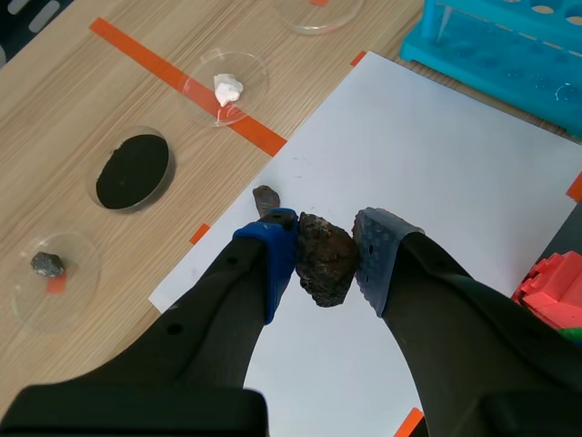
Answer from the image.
Q1. Tell me: the dark mineral located at (x=325, y=262) or the white sheet located at (x=437, y=147), which is nearer the camera?
A1. The dark mineral

Q2. please estimate depth for the smaller stone located at (x=265, y=198)
Measure in inches. A rough figure will do.
A2. 11 inches

Q3. What's the depth of pixel (x=30, y=187) in this frame, in inches? A rough figure will do.
A3. 14 inches

Q4. Given pixel (x=108, y=109) and pixel (x=564, y=237), return the one farther from the camera.
A4. Pixel (x=108, y=109)

Q5. Can you see whether pixel (x=408, y=70) or pixel (x=190, y=345) is farther from the camera?
A5. Pixel (x=408, y=70)

Q6. i need the depth for pixel (x=464, y=20)
Measure in inches. A rough figure will do.
A6. 12 inches

Q7. Give me the range from the camera to pixel (x=143, y=296). Measure in inches. A rough figure will do.
A7. 12 inches

